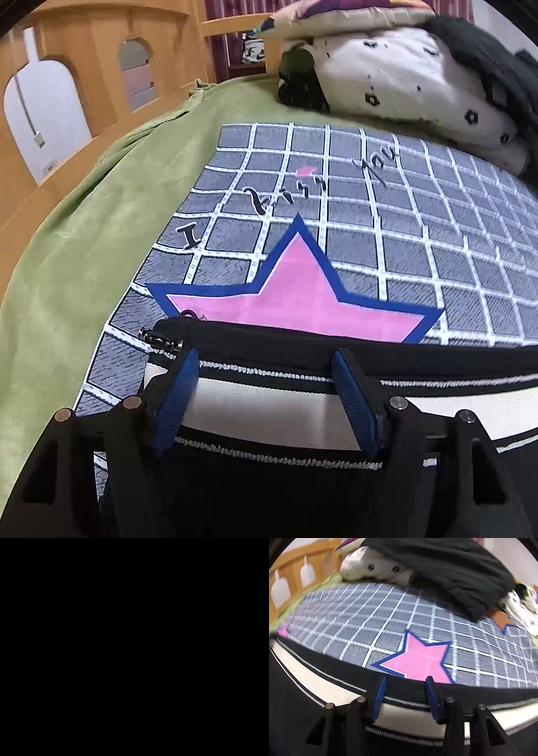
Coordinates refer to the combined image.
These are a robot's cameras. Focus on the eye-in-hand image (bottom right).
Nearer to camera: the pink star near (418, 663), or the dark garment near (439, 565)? The pink star
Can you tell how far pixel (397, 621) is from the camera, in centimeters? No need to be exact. 21 cm
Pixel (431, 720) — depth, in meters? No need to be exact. 0.09 m
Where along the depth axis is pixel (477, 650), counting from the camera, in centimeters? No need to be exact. 17 cm
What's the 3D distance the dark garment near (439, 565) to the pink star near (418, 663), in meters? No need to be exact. 0.24 m
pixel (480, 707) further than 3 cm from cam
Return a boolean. True
